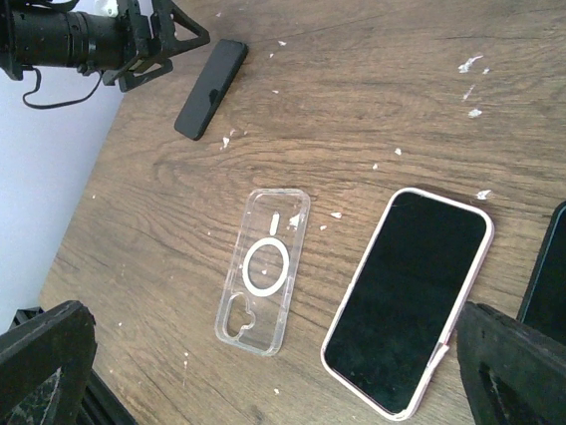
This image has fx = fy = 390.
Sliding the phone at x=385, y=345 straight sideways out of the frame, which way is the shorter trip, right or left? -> Right.
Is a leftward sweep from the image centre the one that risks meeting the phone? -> No.
